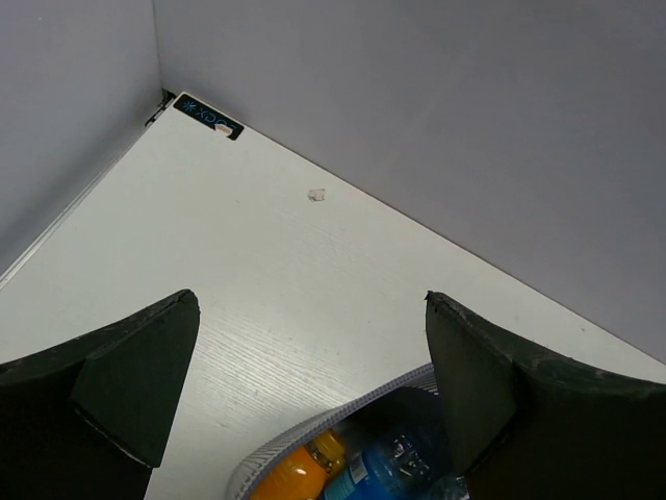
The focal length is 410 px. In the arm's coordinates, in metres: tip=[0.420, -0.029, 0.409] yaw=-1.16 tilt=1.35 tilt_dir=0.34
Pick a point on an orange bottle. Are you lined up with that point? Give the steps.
Orange bottle: pixel (299, 476)
Where the gripper would land if lowered vertically: (217, 405)
Gap right in the image ~ 0.077 m
Gap up in the image ~ -0.072 m
Image right, in the arm's axes = (cos(yaw), sin(yaw)) = (cos(-1.16), sin(-1.16)) = (0.399, -0.917)
Image up, in the arm's axes = (-sin(yaw), cos(yaw)) = (0.917, 0.399)
Move = gap right * image right + gap up * image up = 0.077 * (0.399, -0.917) + (-0.072) * (0.917, 0.399) = (-0.035, -0.099) m
Target = tip + move = (0.420, -0.029) + (-0.035, -0.099) = (0.385, -0.128) m
Length of the move = sqrt((-0.035)**2 + (-0.099)**2) = 0.105 m
Lined up (within 0.02 m)? 0.105 >= 0.02, so no
